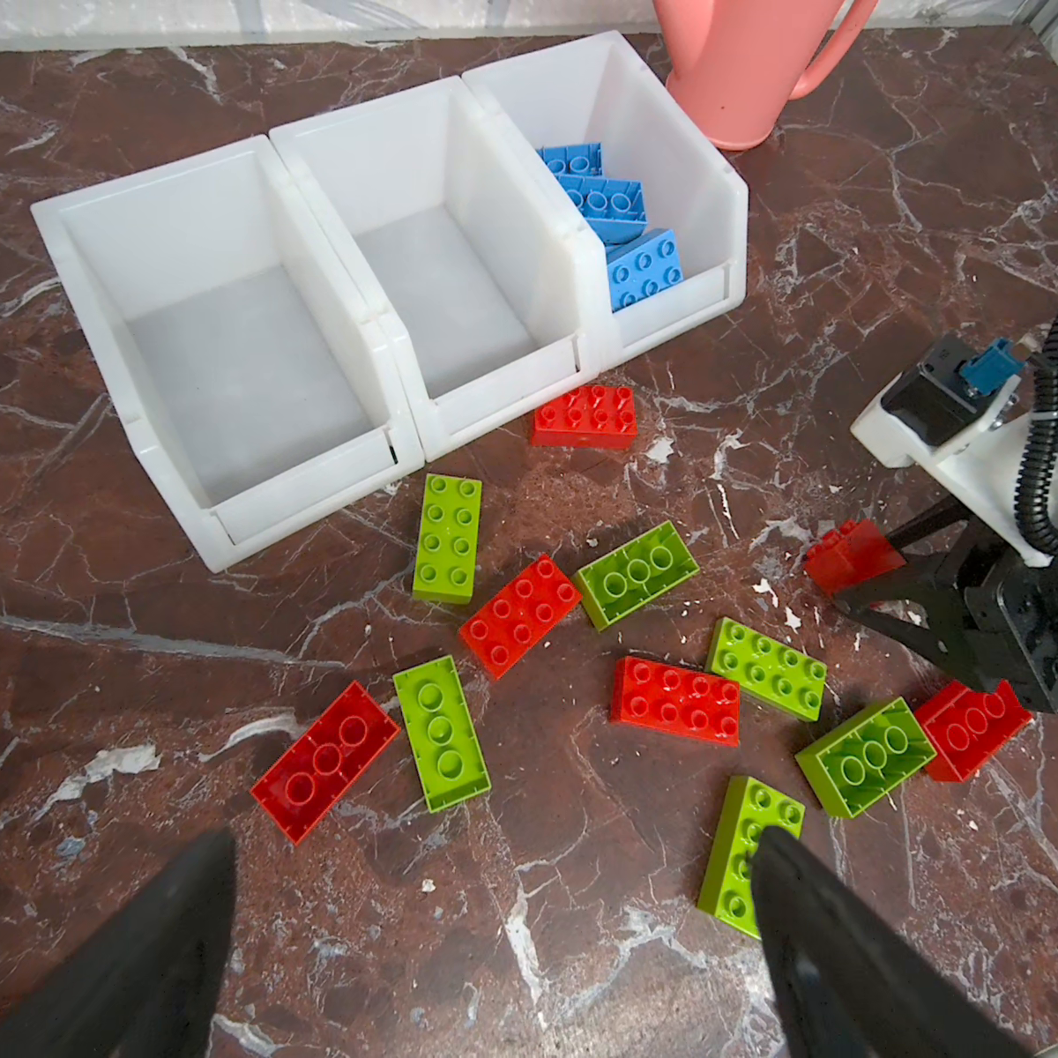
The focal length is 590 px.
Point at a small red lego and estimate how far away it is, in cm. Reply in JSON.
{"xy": [669, 699], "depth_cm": 30.9}
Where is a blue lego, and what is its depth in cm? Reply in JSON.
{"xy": [646, 270], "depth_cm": 36.2}
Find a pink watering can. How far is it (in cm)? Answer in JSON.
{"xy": [740, 46], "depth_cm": 42.1}
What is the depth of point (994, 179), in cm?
52.1
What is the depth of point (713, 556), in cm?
36.1
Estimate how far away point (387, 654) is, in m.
0.316
